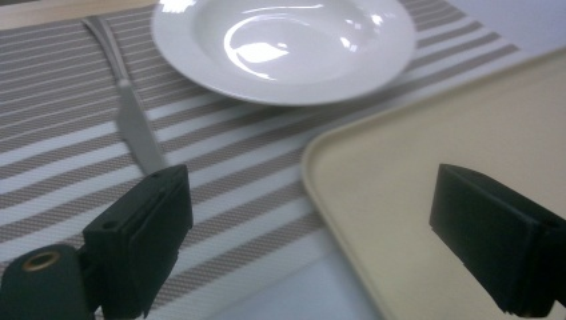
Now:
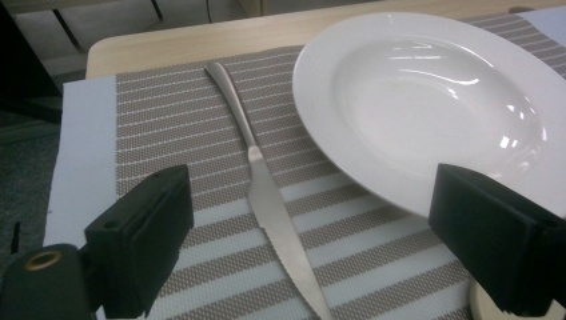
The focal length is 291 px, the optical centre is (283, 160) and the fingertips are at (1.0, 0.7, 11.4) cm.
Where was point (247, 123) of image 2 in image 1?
[121, 63]
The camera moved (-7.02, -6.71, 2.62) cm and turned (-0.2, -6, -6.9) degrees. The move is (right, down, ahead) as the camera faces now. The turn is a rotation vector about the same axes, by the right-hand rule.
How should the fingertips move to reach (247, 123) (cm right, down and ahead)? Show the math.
Same point in image 1: (121, 63)
Lens distortion: small
With the camera's turn undone = (121, 63) rotated by (0.2, 6, 6.9) degrees = (171, 50)
Parallax in x = 171 - 247 = -76 px
Pixels from centre = 171 - 283 = -112 px
Depth = (focal length * move right - pixels from centre * move ahead) / parallax = (291 * (-7.02) - (-112) * 2.62) / (-76) = (-2042.82 - (-293.44)) / (-76) = -1749.38 / (-76) = 23.0 cm
Right of the camera = (x - centre x) * depth / focal length = (247 - 283) * 23.0 / 291 = -2.8 cm
Down from the camera = (y - centre y) * depth / focal length = (123 - 160) * 23.0 / 291 = -2.9 cm
From the fingertips = (right, down, depth) - fingertips = (-2.8, -2.9, 23.0) - (1.0, 0.7, 11.4) = (-3.8, -3.6, 11.6) cm
Between the fingers? no
